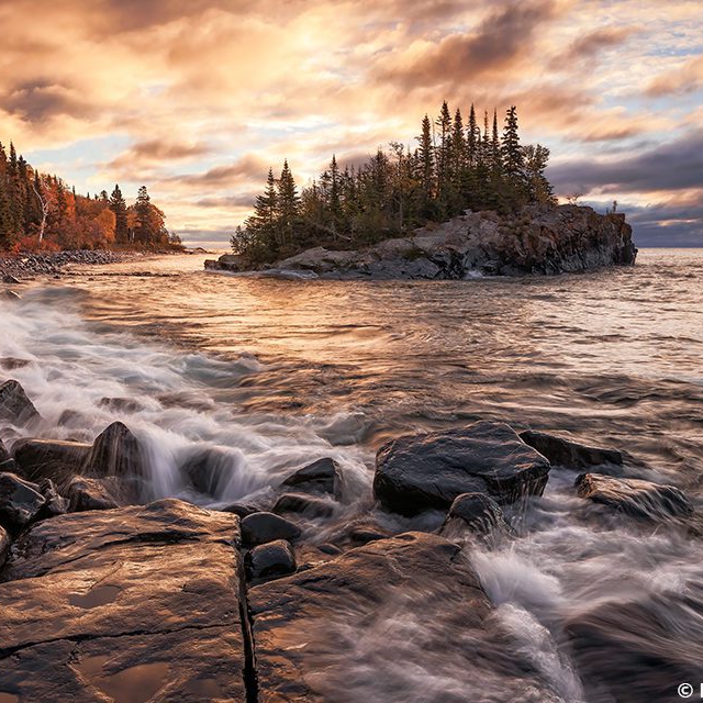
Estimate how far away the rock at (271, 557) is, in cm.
398.2
